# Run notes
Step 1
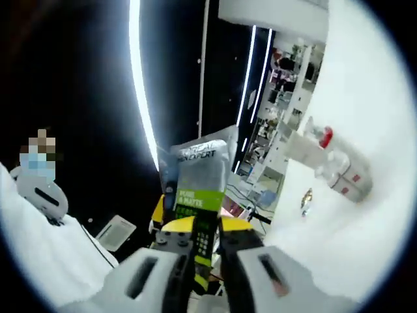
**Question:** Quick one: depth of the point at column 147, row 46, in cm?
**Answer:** 147

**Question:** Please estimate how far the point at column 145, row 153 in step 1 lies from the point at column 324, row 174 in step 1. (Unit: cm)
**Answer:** 275

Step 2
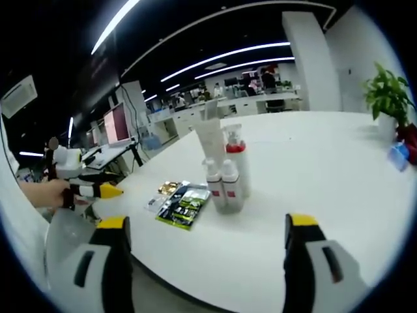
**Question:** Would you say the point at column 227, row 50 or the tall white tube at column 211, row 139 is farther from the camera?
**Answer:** point at column 227, row 50

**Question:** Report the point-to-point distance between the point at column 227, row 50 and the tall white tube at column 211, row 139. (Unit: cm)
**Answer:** 479

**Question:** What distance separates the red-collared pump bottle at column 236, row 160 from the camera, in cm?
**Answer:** 26

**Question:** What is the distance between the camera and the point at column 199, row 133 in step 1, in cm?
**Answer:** 349

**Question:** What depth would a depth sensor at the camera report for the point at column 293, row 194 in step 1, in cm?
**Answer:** 51

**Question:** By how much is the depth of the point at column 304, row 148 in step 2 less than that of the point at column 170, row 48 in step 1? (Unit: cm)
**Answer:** 136

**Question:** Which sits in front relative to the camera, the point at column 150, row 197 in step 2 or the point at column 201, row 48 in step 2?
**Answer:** point at column 150, row 197 in step 2

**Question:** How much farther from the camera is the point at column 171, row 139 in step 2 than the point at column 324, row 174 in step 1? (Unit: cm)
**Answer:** 383

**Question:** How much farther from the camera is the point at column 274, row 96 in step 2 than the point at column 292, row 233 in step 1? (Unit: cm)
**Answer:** 205

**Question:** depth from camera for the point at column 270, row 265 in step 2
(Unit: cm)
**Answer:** 14

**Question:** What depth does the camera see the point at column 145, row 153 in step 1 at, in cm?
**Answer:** 251

